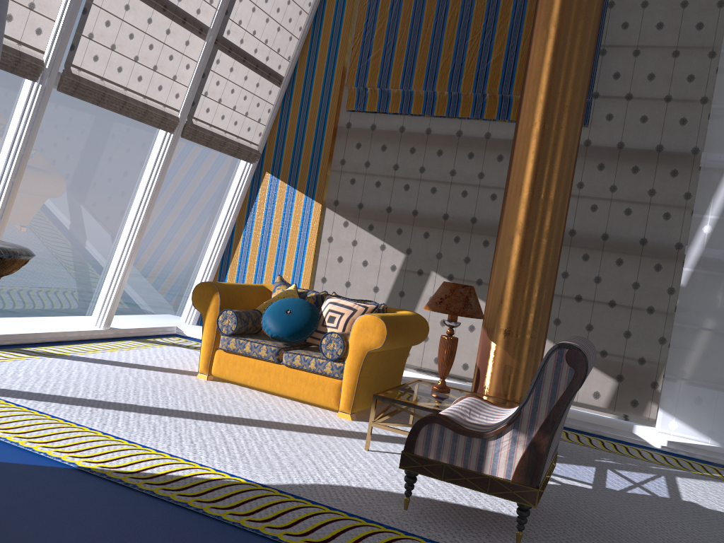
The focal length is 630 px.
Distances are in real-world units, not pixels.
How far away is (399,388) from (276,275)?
3.32m

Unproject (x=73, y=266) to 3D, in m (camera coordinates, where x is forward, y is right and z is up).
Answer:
(27.50, -13.22, 0.53)

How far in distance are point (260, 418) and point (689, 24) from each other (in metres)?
5.29

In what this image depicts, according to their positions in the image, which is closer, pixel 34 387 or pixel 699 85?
pixel 34 387

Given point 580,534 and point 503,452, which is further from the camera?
point 580,534

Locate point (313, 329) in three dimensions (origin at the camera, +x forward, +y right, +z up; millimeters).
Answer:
(5095, -503, -420)

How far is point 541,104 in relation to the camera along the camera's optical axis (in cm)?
463

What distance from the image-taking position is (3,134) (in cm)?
2445

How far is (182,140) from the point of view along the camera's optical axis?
30159mm

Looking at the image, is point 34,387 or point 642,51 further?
point 642,51

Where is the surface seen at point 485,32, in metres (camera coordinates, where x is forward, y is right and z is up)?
(6.50, 1.14, 2.54)

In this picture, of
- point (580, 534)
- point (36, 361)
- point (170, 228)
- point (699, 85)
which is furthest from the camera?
point (170, 228)

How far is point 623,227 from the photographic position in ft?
19.9

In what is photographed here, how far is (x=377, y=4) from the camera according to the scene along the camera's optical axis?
22.9ft

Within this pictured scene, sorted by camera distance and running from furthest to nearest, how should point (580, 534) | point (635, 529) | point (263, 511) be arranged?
point (635, 529), point (580, 534), point (263, 511)

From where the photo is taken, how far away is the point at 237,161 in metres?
32.3

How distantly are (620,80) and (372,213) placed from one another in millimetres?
2864

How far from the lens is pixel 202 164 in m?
31.1

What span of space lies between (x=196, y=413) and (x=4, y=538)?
1.95 m

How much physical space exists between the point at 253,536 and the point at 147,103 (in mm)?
4439

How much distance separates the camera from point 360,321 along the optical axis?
4.71 m

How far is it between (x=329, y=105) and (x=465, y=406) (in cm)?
484

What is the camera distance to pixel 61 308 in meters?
27.6
